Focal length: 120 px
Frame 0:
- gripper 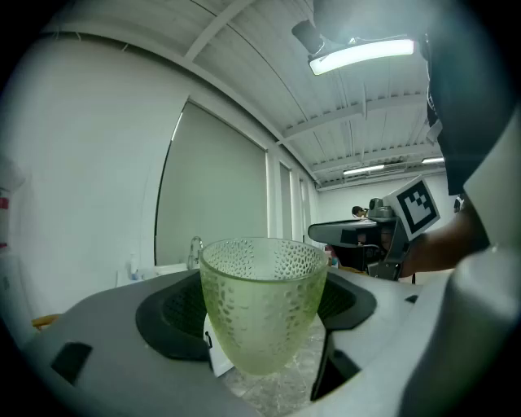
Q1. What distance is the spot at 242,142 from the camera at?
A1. 1.76 m

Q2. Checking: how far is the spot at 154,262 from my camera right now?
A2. 0.72 m

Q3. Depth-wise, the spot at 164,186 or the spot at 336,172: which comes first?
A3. The spot at 164,186

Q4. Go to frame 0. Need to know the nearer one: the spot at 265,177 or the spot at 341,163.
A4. The spot at 265,177

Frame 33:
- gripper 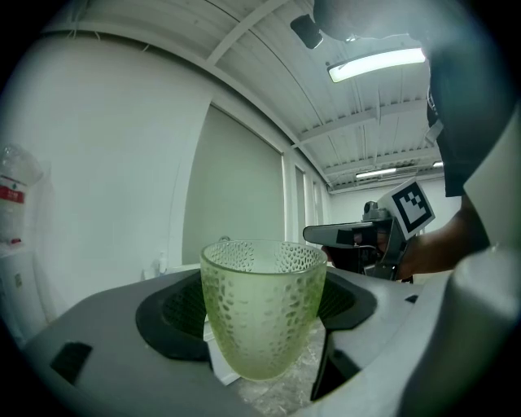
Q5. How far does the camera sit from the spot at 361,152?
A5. 2.42 m

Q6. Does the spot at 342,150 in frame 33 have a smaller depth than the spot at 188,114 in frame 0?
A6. No

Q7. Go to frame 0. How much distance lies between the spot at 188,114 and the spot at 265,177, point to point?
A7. 1.48 m

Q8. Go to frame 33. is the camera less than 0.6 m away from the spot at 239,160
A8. No

